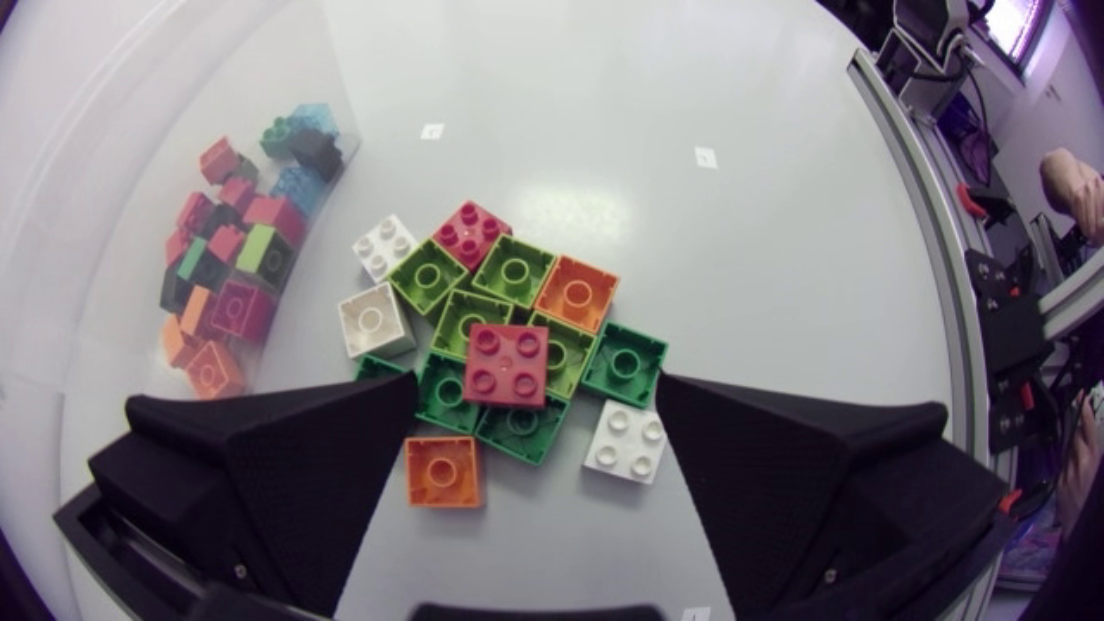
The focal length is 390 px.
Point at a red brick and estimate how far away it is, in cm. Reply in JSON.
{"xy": [506, 364], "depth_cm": 14.7}
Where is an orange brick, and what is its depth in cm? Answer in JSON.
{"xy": [445, 470], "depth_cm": 15.6}
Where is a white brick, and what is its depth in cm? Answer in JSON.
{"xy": [625, 439], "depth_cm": 15.6}
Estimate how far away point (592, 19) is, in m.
0.329
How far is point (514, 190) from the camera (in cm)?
23.6
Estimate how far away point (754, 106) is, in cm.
26.9
